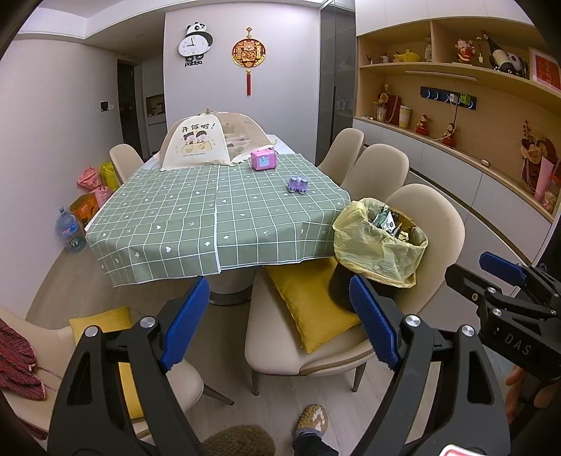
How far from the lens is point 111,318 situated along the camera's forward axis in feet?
1.715

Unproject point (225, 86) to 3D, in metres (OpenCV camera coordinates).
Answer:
(-0.585, -1.532, 1.995)

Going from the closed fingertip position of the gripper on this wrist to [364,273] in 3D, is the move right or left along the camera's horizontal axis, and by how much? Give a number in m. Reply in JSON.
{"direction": "right", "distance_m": 0.180}

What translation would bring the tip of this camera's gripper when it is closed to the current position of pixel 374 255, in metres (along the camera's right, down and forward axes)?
(0.211, 0.035, 0.302)

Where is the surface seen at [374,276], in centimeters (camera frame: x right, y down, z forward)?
(19.9, 10.9, 40.2)

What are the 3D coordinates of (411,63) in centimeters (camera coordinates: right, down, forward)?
(79.4, -95.4, 82.5)

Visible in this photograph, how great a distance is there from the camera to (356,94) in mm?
1488

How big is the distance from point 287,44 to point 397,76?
1.328 metres

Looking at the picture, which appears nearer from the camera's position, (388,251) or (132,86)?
(388,251)

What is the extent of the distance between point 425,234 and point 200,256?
0.585m

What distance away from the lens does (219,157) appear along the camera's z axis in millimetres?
951

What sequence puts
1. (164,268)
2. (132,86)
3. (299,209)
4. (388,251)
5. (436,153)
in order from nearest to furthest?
(388,251)
(164,268)
(299,209)
(436,153)
(132,86)

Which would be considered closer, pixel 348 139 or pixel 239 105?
pixel 348 139

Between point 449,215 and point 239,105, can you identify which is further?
point 239,105

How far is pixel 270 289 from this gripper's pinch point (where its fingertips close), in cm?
67.8

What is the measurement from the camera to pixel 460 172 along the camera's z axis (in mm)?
724

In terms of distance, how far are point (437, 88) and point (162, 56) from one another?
4.666 metres

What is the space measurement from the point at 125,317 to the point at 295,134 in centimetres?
247.5

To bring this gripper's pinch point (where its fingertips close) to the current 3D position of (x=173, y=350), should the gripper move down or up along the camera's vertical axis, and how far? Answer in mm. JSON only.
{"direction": "down", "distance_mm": 20}

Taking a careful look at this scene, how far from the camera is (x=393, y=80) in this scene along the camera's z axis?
129.7 cm

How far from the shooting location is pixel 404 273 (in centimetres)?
44.4

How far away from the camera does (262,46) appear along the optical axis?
178.6 cm

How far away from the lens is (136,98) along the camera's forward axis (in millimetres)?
3182

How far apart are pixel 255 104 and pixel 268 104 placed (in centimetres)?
15.0

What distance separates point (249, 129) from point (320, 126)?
1.427 m

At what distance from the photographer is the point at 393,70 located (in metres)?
1.127

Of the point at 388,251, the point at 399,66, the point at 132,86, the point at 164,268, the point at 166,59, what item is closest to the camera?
the point at 388,251
